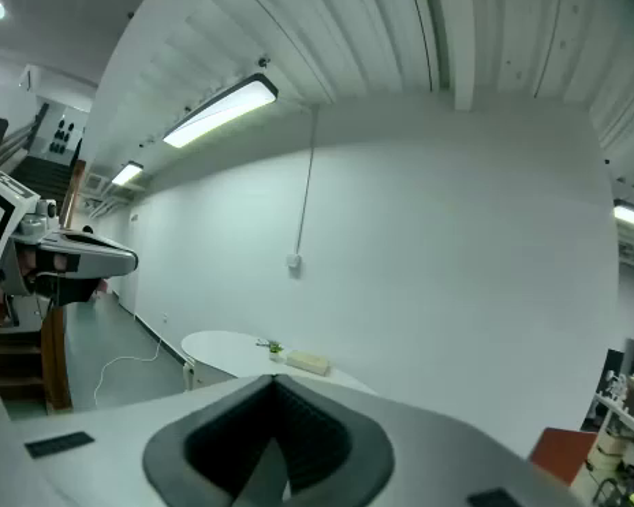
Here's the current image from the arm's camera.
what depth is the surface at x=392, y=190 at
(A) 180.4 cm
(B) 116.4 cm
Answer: (B)
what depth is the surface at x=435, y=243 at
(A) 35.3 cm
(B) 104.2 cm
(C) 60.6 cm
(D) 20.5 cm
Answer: (B)
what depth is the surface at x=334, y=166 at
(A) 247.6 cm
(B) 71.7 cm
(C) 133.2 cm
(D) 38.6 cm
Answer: (C)
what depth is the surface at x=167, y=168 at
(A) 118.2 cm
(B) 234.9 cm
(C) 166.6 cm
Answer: (B)
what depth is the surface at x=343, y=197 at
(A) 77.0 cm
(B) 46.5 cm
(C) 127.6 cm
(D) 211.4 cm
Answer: (C)
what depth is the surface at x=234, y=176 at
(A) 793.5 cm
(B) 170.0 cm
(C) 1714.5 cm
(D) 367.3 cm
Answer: (B)
